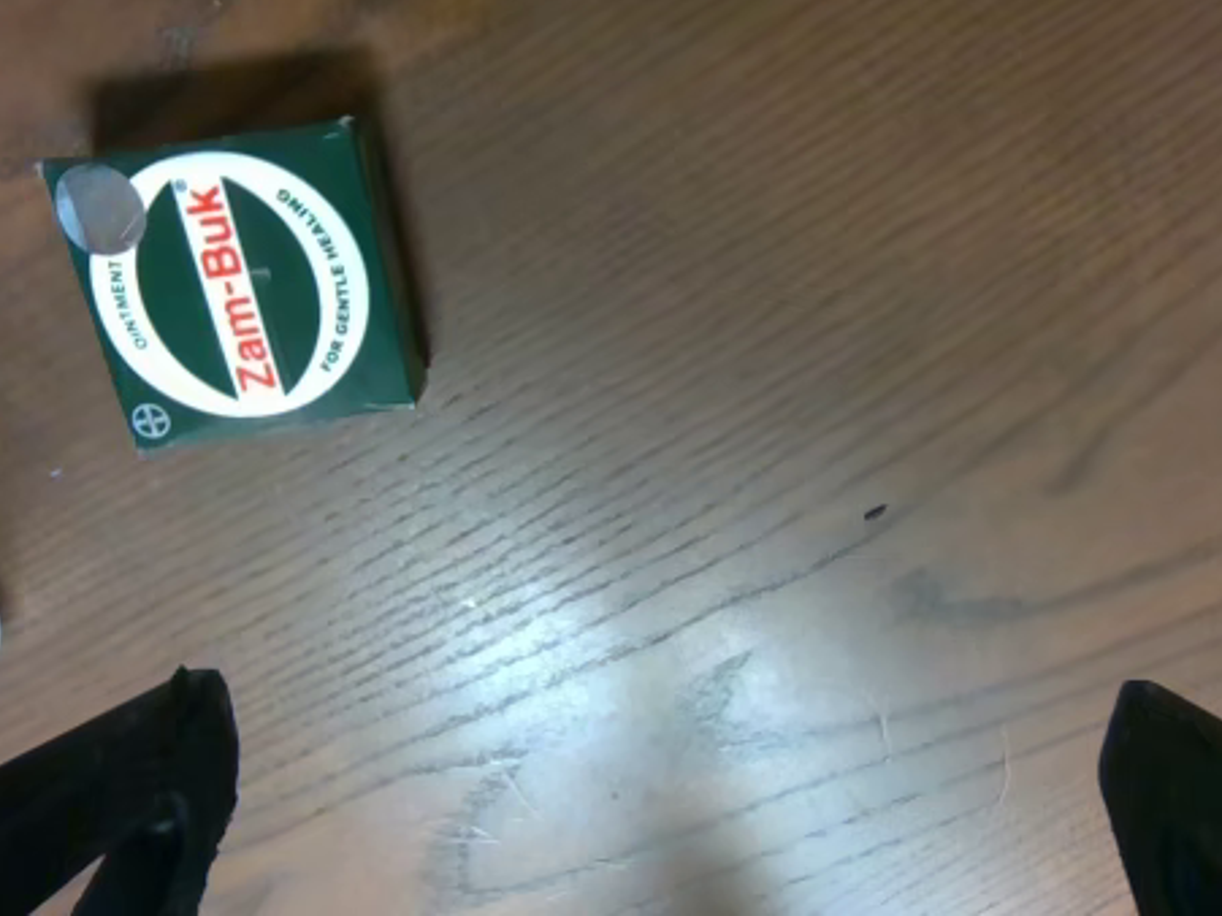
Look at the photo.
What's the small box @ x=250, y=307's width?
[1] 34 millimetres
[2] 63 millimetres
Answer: [2] 63 millimetres
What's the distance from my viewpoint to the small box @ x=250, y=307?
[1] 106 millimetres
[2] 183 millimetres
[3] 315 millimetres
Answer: [2] 183 millimetres
